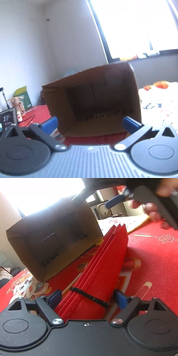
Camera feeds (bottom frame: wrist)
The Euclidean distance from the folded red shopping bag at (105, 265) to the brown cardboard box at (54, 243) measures 0.334 m.
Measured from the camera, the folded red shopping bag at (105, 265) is 0.155 m away.
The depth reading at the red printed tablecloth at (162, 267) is 0.162 m.
